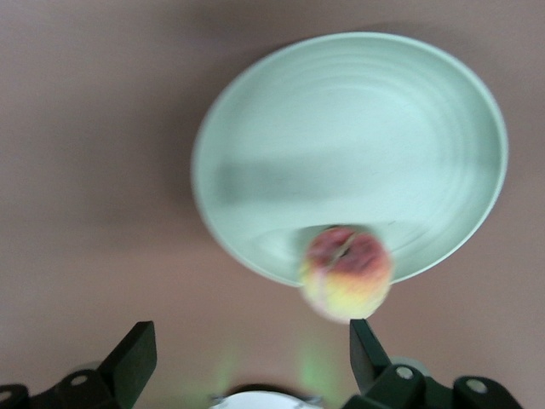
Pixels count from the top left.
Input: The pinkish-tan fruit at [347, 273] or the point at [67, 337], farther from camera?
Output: The point at [67, 337] lies farther out.
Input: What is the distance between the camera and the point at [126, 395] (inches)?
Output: The depth is 4.7 in.
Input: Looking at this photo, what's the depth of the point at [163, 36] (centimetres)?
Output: It's roughly 21.6 cm from the lens.
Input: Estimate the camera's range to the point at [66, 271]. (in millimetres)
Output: Close to 379 mm.
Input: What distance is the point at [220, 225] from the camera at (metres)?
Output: It's 0.286 m away.
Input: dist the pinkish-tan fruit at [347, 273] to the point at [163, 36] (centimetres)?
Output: About 20.9 cm apart.
